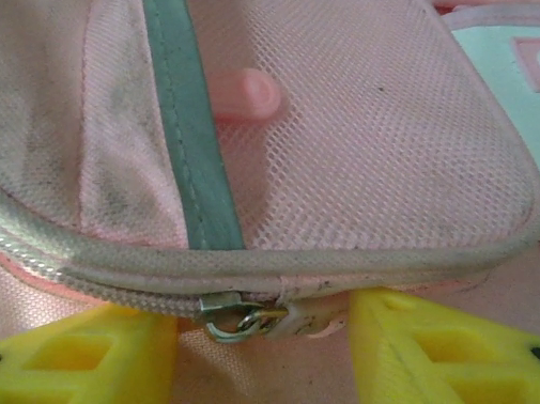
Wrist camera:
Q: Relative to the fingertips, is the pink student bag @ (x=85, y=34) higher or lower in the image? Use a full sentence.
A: The pink student bag @ (x=85, y=34) is higher in the image.
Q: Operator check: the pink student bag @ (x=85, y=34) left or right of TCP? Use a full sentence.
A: In this image, the pink student bag @ (x=85, y=34) sits on the gripper's left.
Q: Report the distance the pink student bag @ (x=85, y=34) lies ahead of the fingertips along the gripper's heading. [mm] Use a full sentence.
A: The remaining forward travel before the fingers are even with the pink student bag @ (x=85, y=34) is 35 millimetres.
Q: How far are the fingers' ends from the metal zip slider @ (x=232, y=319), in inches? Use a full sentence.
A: Measured from the fingertips, the metal zip slider @ (x=232, y=319) is 0.6 inches away.
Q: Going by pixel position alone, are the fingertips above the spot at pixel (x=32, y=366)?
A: Yes.
